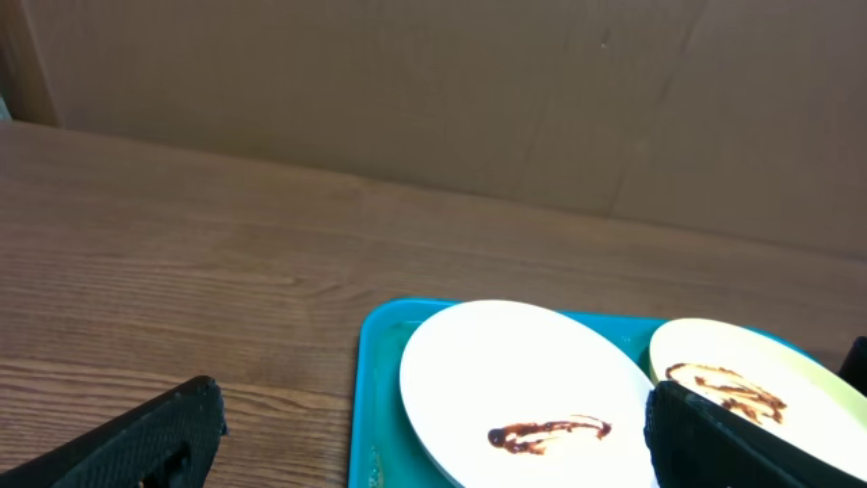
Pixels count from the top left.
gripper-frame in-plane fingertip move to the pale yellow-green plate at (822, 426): right by 302 mm and down by 204 mm
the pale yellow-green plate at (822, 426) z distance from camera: 340 mm
